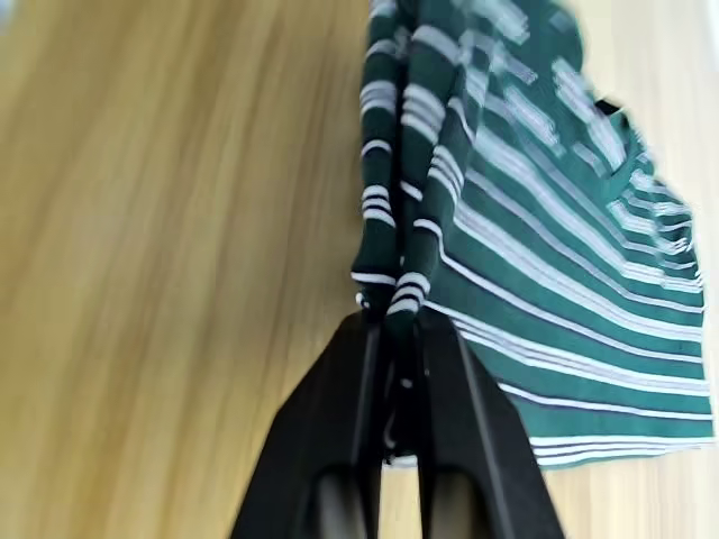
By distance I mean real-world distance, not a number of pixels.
1. What's the distance between point (326, 252) and point (74, 398)? Reply in plain English.
Measured in 3D, the distance from point (326, 252) to point (74, 398) is 90 millimetres.
2. What's the distance between point (474, 312) and point (543, 447)? Reply in plain English.
Measured in 3D, the distance from point (474, 312) to point (543, 447) is 82 millimetres.
3. What's the distance between point (684, 213) and point (528, 261)? Reply in plain English.
Measured in 3D, the distance from point (684, 213) to point (528, 261) is 222 millimetres.
4. I want to know how far point (83, 330) is from the camera. Reply in plain English.
From the lens, point (83, 330) is about 100 millimetres away.
5. Compare the depth of point (528, 261) and point (326, 252). Which is farther? Reply in plain English.
As for point (528, 261) and point (326, 252), the farther away is point (528, 261).
6. Give me the depth of point (474, 312). Reply in plain English.
In camera coordinates, point (474, 312) has a depth of 145 millimetres.
7. Looking at this photo, would you say point (684, 213) is nearer to the camera than point (543, 447)? Write 1 for yes and 0 for no.
0
